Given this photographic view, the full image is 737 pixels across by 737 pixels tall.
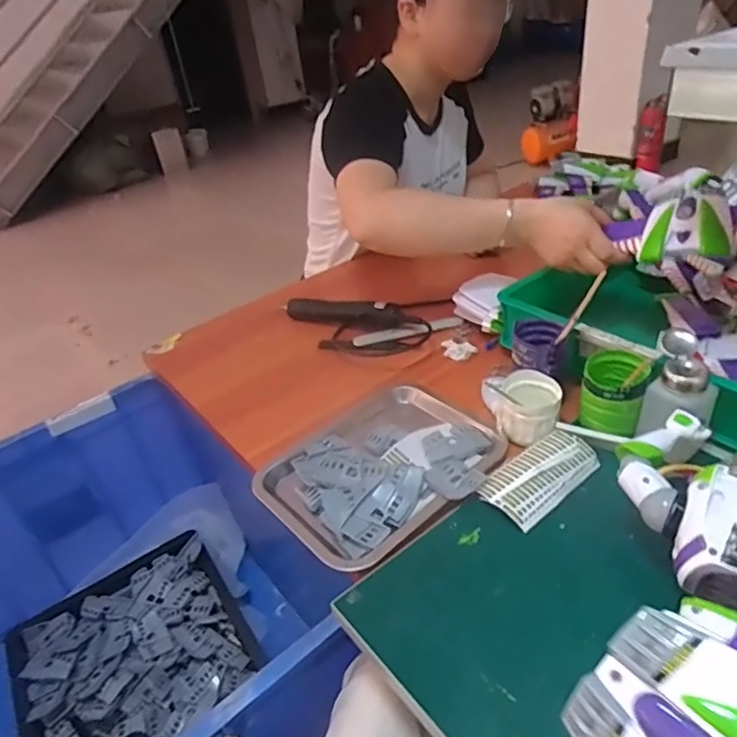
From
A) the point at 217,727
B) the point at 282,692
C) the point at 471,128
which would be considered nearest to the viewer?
the point at 217,727

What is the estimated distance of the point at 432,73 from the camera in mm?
950

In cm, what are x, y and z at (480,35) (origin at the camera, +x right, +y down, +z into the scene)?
(18.7, -55.5, 94.1)

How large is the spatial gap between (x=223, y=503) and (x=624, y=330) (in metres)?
0.738

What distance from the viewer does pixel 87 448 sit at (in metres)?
0.925

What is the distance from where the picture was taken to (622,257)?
70.1cm

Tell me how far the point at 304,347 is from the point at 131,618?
0.503 meters

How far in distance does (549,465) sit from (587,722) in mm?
340

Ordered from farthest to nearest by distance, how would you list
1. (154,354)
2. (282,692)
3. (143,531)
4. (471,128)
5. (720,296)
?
(471,128), (143,531), (154,354), (720,296), (282,692)

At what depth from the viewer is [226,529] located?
1009mm

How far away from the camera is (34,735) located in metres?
0.766

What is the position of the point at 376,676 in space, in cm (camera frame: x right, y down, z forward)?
(0.8, 28.3, 52.0)

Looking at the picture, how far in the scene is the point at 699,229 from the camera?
0.630 metres

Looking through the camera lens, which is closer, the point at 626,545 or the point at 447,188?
the point at 626,545

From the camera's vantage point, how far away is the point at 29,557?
3.133ft

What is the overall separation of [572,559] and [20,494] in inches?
32.56

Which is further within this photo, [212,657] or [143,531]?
[143,531]

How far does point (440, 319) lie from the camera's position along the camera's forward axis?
868mm

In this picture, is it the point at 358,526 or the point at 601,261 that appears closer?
the point at 358,526

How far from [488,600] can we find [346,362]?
41.5 centimetres

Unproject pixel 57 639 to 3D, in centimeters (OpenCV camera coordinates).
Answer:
(-47.4, 41.3, 85.9)

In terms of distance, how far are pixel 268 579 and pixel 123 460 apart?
1.068 feet

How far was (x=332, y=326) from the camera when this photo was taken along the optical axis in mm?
887
